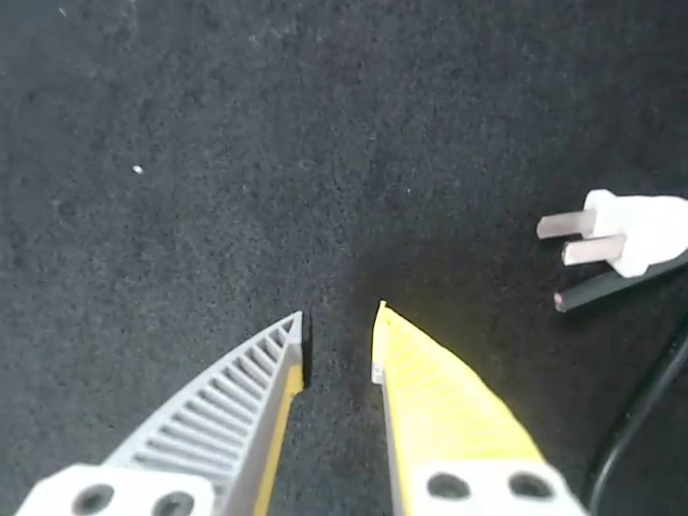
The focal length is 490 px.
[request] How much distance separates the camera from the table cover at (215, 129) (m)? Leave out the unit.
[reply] 0.141
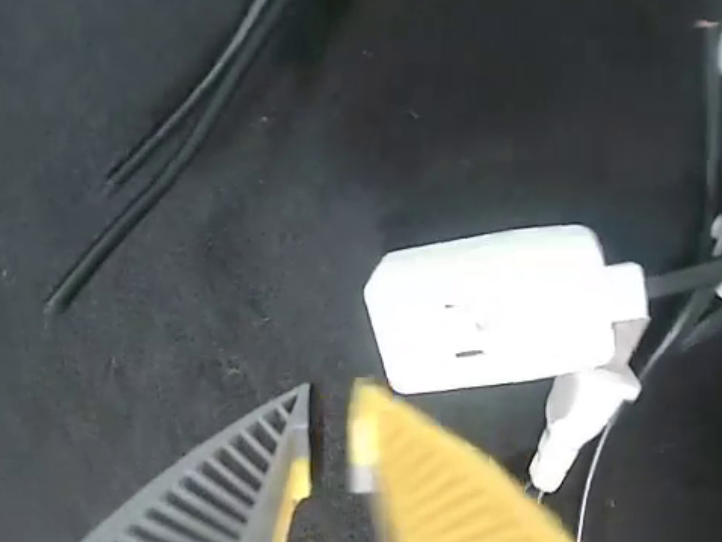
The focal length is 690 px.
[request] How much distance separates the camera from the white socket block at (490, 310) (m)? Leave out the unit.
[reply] 0.136
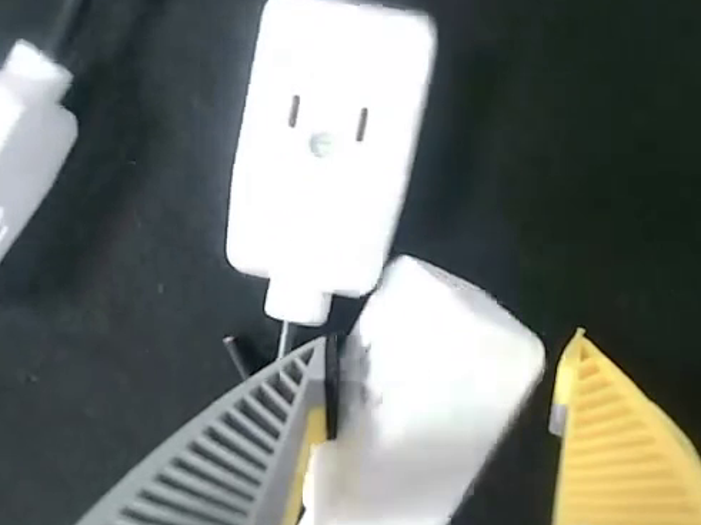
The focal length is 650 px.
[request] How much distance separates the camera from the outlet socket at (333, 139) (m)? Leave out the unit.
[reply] 0.098
